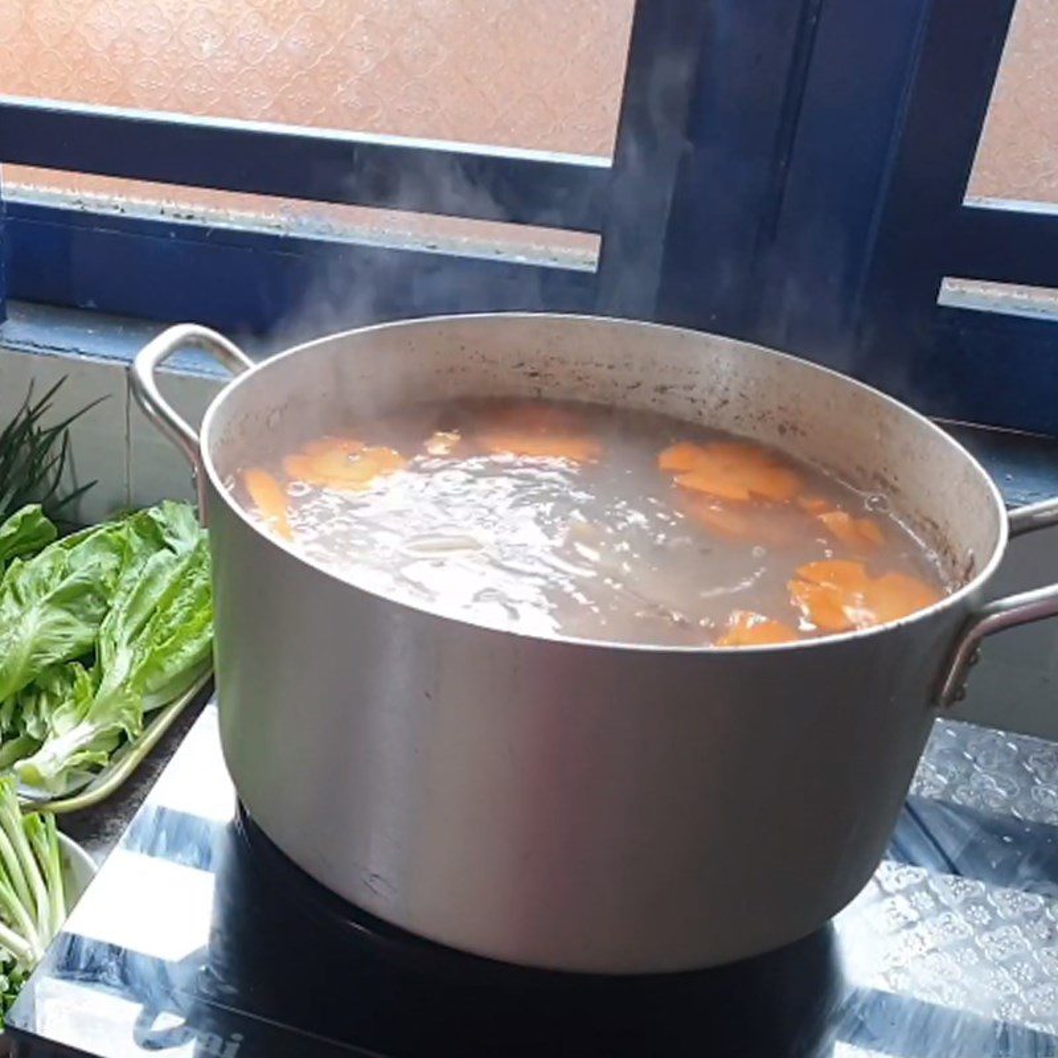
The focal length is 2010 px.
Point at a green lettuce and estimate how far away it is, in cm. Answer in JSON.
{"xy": [131, 660], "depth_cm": 90.5}
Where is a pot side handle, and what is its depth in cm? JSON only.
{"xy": [162, 405], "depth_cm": 67.8}
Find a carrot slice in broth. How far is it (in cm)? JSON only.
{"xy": [856, 595], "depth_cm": 71.2}
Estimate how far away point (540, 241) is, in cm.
106.1
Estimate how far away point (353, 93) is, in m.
1.04
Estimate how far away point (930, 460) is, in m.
0.73
